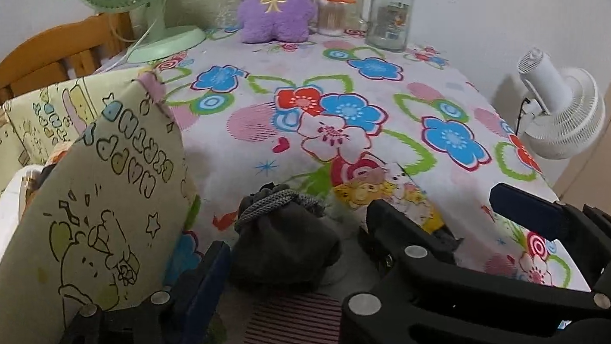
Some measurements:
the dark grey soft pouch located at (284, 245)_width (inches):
2.0
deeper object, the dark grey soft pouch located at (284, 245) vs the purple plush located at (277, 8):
purple plush
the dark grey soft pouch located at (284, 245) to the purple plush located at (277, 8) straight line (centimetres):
41.6
